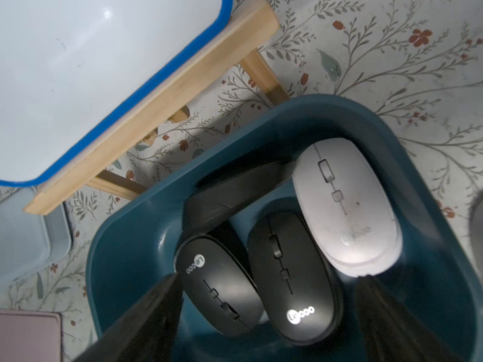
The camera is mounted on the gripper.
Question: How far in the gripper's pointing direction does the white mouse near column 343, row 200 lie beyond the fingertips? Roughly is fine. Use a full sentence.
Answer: Ignoring sideways offset, the white mouse near column 343, row 200 is ahead of the fingertips along the gripper's pointing direction by 6 centimetres.

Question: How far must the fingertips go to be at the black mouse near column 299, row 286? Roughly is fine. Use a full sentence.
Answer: The gap between the jaw tips and the black mouse near column 299, row 286 is about 8 centimetres.

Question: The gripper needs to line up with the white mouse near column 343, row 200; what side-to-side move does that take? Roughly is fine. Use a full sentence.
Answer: The TCP must translate sideways to align with the white mouse near column 343, row 200, by 5 centimetres to the right.

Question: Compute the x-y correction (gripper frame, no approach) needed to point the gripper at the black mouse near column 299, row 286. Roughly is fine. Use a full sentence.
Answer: The sideways and vertical offset from the gripper's axis to the black mouse near column 299, row 286 is 2 centimetres to the right and 6 centimetres down.

